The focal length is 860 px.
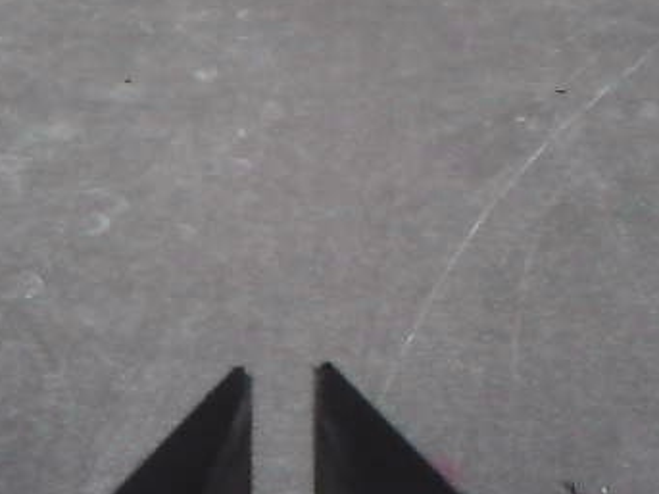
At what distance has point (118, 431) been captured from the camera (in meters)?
0.266

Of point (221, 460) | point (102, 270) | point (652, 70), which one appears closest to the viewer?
point (221, 460)

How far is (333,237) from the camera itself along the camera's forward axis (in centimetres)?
35.0

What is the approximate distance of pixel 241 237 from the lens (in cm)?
34.7

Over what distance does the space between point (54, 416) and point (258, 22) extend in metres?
0.317

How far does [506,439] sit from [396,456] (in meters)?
0.187

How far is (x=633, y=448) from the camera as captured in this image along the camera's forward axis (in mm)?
275

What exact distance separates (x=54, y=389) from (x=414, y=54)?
0.298 m

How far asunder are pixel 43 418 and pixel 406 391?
115 mm

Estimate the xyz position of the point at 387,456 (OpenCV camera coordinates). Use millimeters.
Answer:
(6, 23, 96)

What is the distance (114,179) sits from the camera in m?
0.374

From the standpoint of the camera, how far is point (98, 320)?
0.995 feet

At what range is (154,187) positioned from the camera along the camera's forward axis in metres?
0.372

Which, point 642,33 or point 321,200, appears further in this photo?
point 642,33

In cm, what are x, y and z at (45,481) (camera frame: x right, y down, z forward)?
(-8.1, 6.7, 25.0)

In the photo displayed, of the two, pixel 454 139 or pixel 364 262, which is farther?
pixel 454 139

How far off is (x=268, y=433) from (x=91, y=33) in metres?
0.311

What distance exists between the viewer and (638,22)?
544 millimetres

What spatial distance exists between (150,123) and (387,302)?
0.163 meters

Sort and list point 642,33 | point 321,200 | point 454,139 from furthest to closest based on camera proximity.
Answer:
point 642,33
point 454,139
point 321,200

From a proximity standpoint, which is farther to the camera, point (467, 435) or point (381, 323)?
point (381, 323)

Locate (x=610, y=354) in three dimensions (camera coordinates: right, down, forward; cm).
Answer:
(9.6, 3.6, 30.7)

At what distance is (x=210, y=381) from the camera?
0.933 feet
